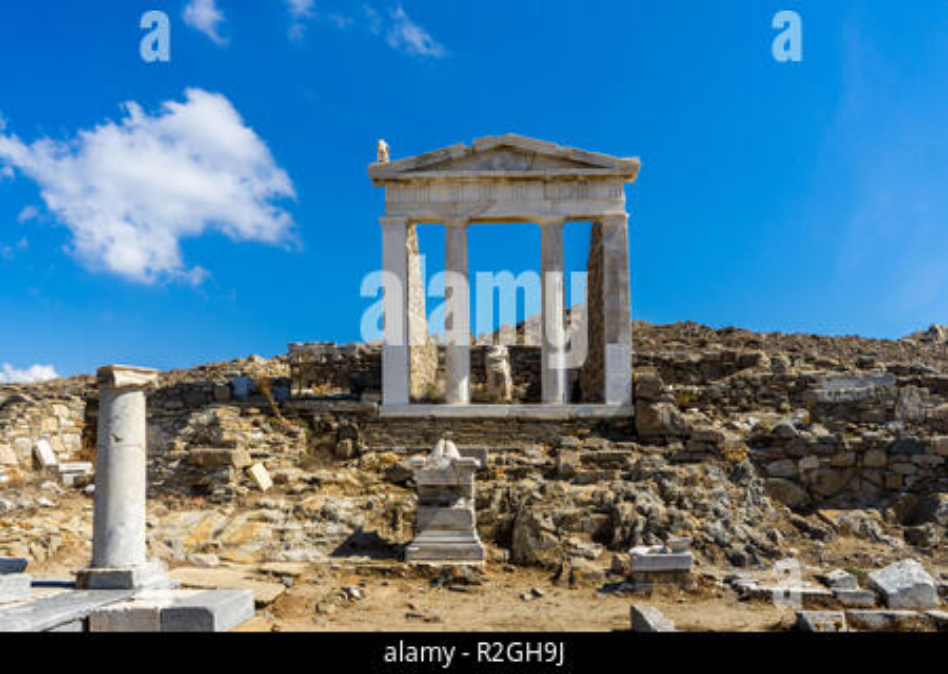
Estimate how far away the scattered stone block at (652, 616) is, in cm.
677.9
